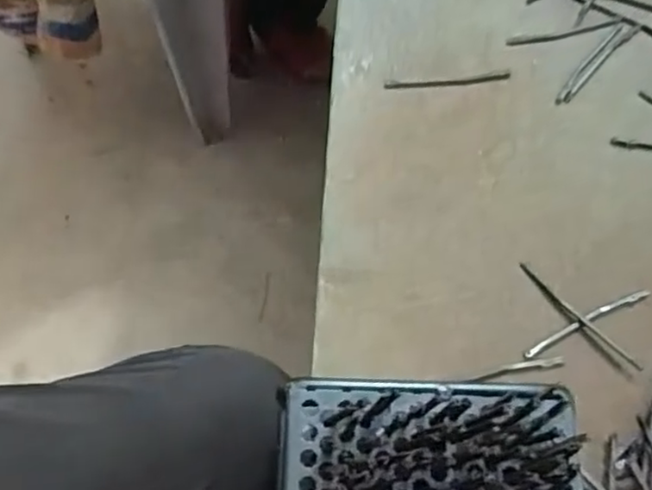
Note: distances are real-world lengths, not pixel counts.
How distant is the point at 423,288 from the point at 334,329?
0.213 feet

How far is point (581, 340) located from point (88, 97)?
3.249ft

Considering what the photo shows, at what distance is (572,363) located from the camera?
422mm

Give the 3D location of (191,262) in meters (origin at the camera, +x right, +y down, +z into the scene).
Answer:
(-0.208, 0.027, 1.043)

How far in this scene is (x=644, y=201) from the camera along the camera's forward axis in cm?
47.7

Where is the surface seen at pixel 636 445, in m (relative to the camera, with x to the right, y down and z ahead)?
(0.184, 0.118, 0.400)

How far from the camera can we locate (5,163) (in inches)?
43.19

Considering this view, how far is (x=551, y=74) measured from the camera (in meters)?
0.512

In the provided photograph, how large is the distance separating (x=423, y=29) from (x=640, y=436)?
0.319 meters

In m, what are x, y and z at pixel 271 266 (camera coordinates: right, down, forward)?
(-0.082, 0.033, 1.018)

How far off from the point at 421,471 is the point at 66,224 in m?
0.896

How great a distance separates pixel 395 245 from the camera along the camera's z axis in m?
0.449

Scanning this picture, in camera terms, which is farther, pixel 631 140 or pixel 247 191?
pixel 247 191

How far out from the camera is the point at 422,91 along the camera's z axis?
1.625ft

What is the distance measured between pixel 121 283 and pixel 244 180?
0.811 feet

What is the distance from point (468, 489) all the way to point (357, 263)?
17.0cm

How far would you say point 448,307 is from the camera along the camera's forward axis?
0.437 meters

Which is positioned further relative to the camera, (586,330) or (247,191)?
(247,191)

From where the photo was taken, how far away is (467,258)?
0.451 metres

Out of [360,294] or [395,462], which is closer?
[395,462]

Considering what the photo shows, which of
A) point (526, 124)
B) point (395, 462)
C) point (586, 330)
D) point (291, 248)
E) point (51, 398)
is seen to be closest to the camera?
point (395, 462)

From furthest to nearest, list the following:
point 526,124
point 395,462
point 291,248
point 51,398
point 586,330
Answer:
point 291,248
point 526,124
point 586,330
point 51,398
point 395,462

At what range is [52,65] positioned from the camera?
3.787 feet
